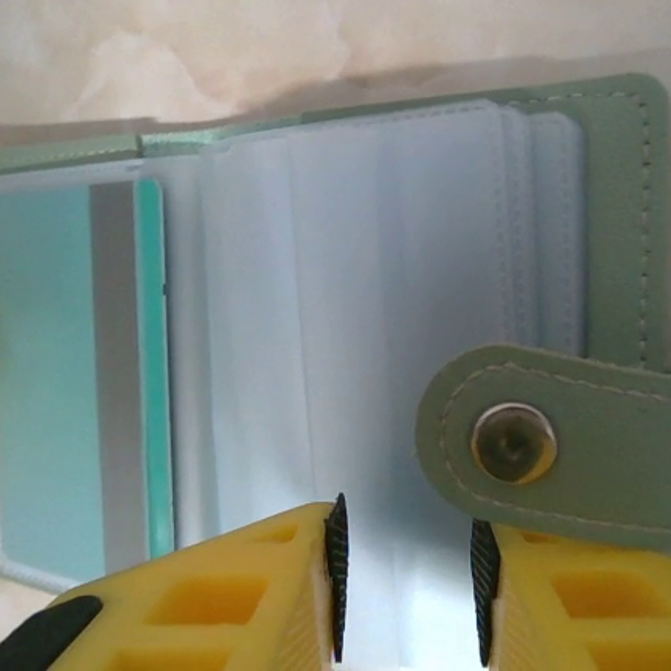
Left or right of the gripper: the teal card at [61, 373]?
Left
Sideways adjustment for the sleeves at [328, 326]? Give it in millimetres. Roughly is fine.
Left 13 mm
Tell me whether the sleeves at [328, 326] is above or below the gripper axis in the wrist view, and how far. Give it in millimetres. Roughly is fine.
Up 24 mm
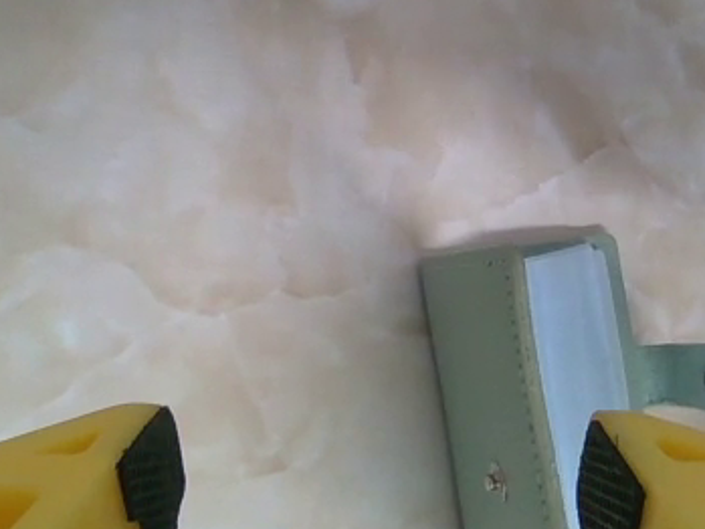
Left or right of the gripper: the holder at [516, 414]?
Right
